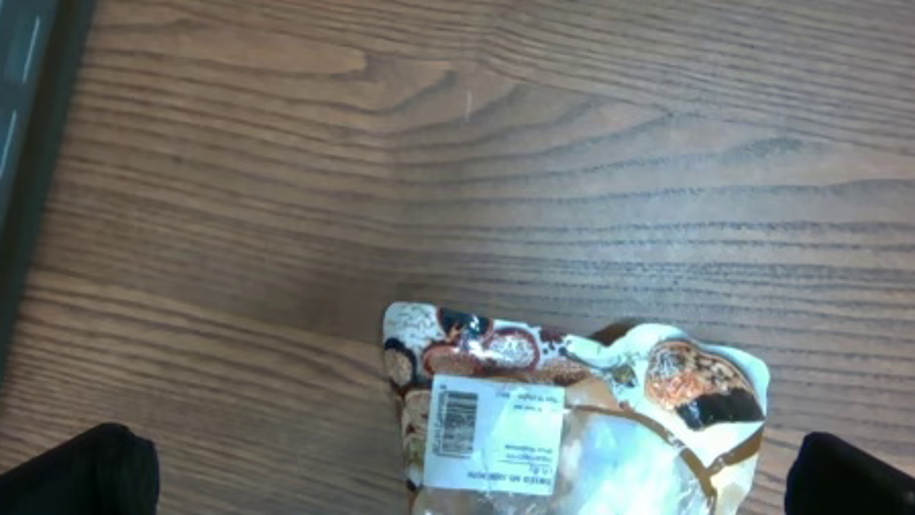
width of the white label at <494, 420>?
4.9 cm.

